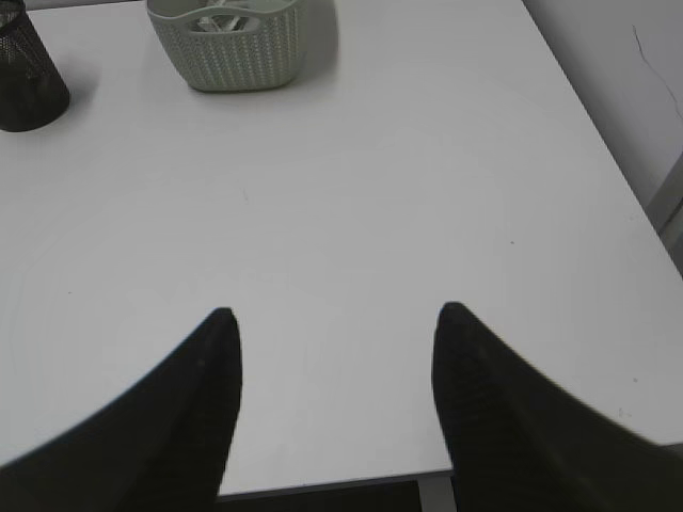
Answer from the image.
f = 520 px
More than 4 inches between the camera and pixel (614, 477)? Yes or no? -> no
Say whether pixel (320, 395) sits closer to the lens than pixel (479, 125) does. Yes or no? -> yes
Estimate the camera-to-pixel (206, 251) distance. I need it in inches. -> 16.2 inches
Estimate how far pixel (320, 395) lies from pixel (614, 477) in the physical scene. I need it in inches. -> 11.4 inches
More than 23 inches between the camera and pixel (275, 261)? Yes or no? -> no
